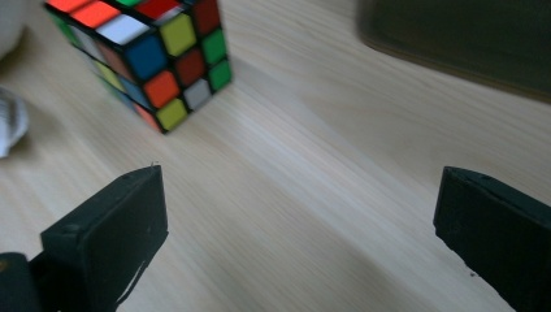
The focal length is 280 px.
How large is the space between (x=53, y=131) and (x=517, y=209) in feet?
0.672

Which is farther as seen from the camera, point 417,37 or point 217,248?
point 417,37

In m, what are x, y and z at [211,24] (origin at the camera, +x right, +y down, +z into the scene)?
(-0.031, -0.065, 0.139)

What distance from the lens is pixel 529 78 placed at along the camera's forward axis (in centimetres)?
17.1

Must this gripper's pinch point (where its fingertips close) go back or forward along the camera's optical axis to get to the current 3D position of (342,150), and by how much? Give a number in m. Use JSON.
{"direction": "forward", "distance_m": 0.037}

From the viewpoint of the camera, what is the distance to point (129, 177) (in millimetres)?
74

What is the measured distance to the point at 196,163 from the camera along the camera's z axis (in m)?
0.147

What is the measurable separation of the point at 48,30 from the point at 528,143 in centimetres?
31.9

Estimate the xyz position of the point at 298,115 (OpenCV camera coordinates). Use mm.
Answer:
(13, -23, 162)

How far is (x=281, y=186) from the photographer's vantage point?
0.139 metres

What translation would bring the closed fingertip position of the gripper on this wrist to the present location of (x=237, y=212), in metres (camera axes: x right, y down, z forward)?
(-0.027, 0.020, 0.020)

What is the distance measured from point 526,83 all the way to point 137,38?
21.5 centimetres

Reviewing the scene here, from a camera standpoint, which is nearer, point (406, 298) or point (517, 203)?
point (517, 203)

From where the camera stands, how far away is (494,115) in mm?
160

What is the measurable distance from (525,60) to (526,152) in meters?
0.073

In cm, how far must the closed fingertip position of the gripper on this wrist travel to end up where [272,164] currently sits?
3.5

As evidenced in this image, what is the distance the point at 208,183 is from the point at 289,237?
0.156 feet

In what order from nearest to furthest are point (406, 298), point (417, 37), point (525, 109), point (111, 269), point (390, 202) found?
point (111, 269) < point (406, 298) < point (390, 202) < point (525, 109) < point (417, 37)

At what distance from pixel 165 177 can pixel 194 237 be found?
0.117 feet

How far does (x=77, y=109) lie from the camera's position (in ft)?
0.545

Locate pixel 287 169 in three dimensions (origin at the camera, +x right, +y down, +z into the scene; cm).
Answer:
(0.7, 0.7, 14.4)

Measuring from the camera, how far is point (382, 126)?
0.157m

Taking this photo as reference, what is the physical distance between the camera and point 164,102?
14.2 cm

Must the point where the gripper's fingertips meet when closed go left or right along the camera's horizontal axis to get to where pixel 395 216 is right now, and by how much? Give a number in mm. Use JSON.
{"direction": "right", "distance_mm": 47}

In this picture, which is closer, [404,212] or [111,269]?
[111,269]

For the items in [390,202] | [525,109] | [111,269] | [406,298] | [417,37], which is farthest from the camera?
[417,37]

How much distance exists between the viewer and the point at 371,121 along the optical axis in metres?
0.159
